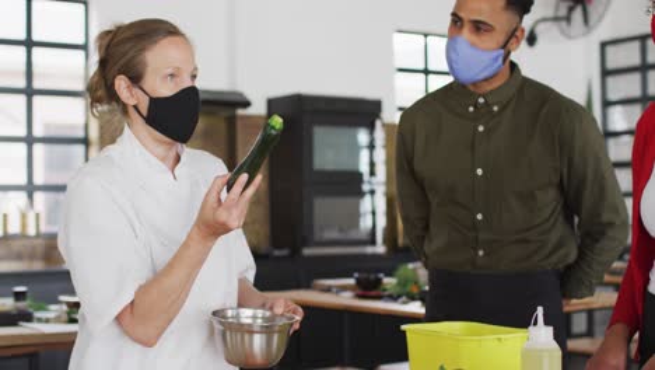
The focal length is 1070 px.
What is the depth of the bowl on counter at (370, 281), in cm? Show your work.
Edge pixels: (354, 281), (383, 282)
Actual size ≈ 16.3 cm
Size in pixels = √((383 - 354)² + (282 - 281)²) = 29 px
Distance from the camera = focal length · actual size / size in pixels = 1070 · 16.3 / 29 = 601.4 cm
